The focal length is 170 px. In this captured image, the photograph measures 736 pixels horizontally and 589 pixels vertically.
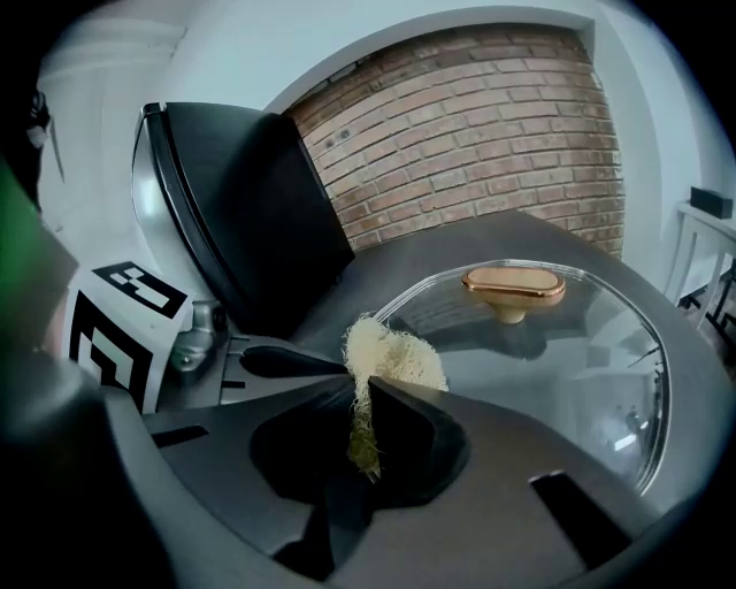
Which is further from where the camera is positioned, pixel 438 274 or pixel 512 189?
pixel 512 189

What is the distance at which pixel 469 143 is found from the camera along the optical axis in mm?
405

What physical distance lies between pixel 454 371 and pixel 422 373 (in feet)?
0.164

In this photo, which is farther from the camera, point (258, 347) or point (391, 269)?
point (391, 269)

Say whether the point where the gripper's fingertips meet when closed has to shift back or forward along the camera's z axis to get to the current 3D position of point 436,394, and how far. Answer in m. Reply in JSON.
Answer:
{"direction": "back", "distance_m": 0.031}

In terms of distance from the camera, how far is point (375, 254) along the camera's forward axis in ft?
1.855

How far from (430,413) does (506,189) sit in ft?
2.299

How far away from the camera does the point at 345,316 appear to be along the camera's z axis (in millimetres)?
290

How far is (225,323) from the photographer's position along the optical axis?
0.357ft

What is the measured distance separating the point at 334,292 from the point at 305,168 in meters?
0.331

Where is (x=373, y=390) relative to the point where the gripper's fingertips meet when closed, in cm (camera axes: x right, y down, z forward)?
(1.1, 0.6, -1.2)

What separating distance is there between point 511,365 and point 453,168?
0.608 meters

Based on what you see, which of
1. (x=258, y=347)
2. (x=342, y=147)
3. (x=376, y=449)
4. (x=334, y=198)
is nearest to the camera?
(x=376, y=449)

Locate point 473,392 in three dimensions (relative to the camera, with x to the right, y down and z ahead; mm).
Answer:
(83, 80, 110)

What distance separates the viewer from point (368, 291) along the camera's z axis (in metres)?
0.341

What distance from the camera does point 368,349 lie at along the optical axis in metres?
0.113

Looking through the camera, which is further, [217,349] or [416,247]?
[416,247]

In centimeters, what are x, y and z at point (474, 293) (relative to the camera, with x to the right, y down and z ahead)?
(7.8, 0.3, 11.4)

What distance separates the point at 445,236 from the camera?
0.460 meters

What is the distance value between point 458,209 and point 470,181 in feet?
0.353

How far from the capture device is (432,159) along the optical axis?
0.473m

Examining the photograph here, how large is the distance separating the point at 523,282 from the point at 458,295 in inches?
5.18

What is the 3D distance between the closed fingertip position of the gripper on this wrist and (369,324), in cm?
3.4

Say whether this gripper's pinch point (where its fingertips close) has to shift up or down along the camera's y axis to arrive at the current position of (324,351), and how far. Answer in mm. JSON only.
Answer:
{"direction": "down", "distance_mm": 32}

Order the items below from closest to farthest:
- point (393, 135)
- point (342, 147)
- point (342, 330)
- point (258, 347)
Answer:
1. point (258, 347)
2. point (342, 330)
3. point (393, 135)
4. point (342, 147)

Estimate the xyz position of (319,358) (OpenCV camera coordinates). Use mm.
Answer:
(-41, 59, 141)

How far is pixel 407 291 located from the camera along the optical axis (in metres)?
0.266
